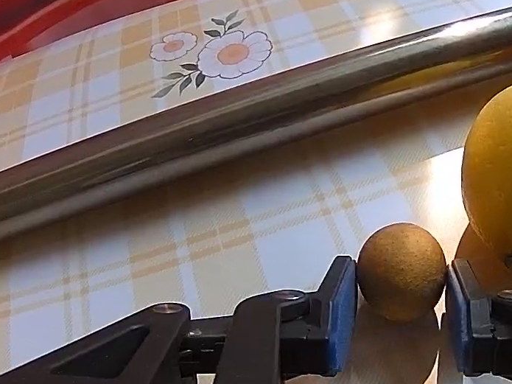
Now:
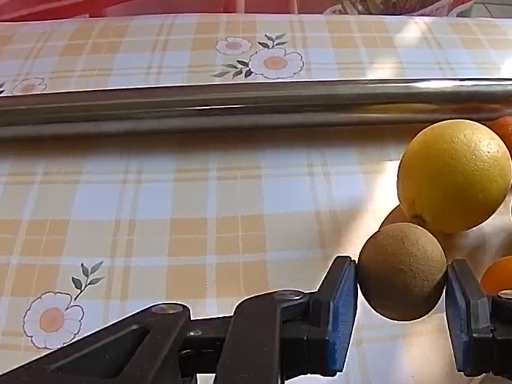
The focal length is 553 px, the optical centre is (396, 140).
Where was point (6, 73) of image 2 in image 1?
out of view
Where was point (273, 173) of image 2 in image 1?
[270, 225]
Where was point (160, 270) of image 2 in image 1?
out of view
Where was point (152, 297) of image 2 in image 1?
out of view
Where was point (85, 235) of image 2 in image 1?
out of view
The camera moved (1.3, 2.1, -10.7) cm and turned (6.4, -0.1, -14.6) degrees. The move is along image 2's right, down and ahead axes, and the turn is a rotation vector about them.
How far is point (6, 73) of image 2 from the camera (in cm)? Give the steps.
In image 1: out of view, so can't triangulate
Estimated depth: about 32.6 cm
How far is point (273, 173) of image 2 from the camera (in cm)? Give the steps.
In image 1: (270, 225)
Lens distortion: small
Corrected for the turn = (270, 225) rotated by (-6.4, 0.1, 14.6) degrees = (243, 253)
Parallax in y = 253 - 173 = 80 px
Pixels from centre = 253 - 140 = 113 px
Depth = (focal length * move down - pixels from centre * move ahead) / parallax = (553 * 2.1 - 113 * (-10.7)) / 80 = (1161.3 - (-1209.1)) / 80 = 2370.4 / 80 = 29.6 cm
